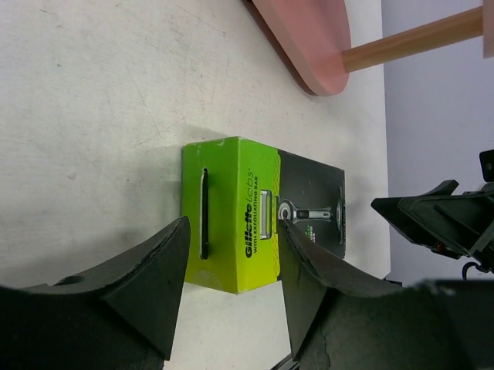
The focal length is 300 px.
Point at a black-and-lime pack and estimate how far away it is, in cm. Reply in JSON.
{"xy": [242, 184], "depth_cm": 18.8}
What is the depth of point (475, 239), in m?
0.310
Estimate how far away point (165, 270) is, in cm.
10.3
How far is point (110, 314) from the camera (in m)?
0.063
